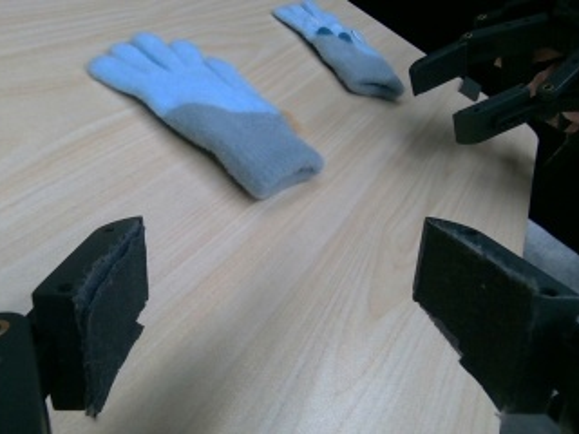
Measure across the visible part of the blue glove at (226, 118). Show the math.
Real size ≈ 13.2 cm
Endpoints: (124, 43), (306, 178)
Size in the image = sqrt((306 - 124)^2 + (178 - 43)^2) = 227 px
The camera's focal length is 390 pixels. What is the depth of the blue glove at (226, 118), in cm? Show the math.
Distance = focal length * real size / size in the image = 390 * 13.2 / 227 = 22.7 cm
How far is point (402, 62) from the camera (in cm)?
38.1
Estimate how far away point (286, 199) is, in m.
0.205
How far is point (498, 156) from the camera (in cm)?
32.9
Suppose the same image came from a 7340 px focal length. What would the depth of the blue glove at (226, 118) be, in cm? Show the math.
Distance = focal length * real size / size in the image = 7340 * 13.2 / 227 = 426.8 cm
